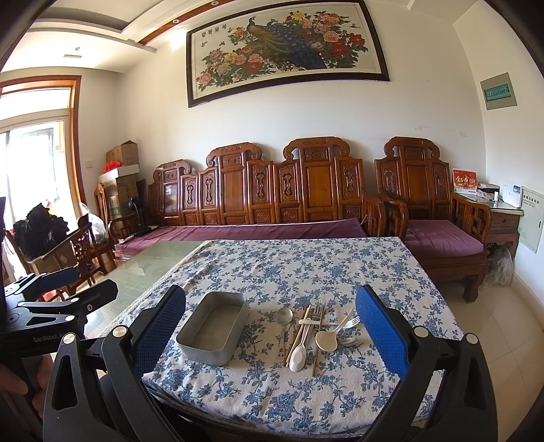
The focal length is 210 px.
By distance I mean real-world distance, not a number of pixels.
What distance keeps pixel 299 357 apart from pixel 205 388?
20.0cm

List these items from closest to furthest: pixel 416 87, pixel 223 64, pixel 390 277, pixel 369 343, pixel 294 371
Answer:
pixel 294 371
pixel 369 343
pixel 390 277
pixel 416 87
pixel 223 64

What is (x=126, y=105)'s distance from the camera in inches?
70.77

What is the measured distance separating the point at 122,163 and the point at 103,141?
558 millimetres

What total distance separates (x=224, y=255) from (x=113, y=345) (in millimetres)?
859

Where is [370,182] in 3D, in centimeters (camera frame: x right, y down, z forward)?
(78.8, -37.3, 149.8)

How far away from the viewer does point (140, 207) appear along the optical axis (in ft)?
5.968

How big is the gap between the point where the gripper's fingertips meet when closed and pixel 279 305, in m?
0.457

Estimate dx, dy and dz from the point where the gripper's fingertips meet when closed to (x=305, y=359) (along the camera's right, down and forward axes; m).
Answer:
(0.068, 0.225, 0.231)

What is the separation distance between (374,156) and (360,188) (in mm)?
302

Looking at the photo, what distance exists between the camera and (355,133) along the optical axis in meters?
1.412

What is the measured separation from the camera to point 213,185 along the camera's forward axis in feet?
5.819

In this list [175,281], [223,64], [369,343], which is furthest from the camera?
[223,64]

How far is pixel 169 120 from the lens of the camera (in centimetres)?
175.2

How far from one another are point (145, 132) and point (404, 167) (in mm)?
2565

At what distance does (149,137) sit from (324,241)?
2.131 meters

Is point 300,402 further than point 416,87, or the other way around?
point 416,87

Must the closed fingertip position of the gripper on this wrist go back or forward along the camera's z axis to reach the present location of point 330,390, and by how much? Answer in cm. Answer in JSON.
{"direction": "forward", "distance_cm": 15.6}

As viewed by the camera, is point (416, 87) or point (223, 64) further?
point (223, 64)

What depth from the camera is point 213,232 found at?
158.4 centimetres

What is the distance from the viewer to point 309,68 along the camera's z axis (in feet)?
4.268

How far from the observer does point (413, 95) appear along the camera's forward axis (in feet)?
3.757

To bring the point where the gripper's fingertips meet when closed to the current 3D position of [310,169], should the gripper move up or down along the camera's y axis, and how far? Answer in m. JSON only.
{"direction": "up", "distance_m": 0.497}

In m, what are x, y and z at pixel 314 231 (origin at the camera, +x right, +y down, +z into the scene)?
(0.282, 0.014, 1.339)

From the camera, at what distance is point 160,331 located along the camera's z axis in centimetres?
7.7

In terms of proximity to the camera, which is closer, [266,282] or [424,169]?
[266,282]

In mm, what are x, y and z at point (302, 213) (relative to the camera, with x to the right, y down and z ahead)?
(242, -126, 1589)
